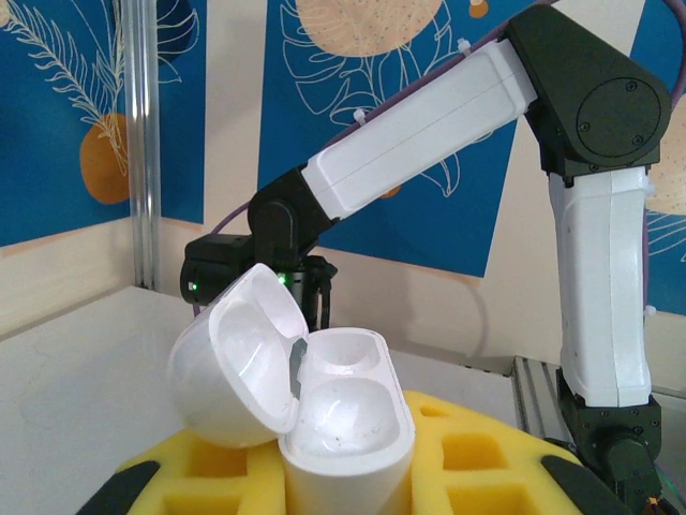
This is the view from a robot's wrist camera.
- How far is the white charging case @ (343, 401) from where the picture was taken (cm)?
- 6.8 centimetres
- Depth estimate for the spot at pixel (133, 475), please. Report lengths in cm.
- 6.1 centimetres
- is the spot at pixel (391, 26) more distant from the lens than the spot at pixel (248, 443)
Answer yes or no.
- yes
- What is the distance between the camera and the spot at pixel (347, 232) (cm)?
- 74.1 centimetres
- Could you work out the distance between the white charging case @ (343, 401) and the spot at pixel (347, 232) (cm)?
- 67.6 centimetres
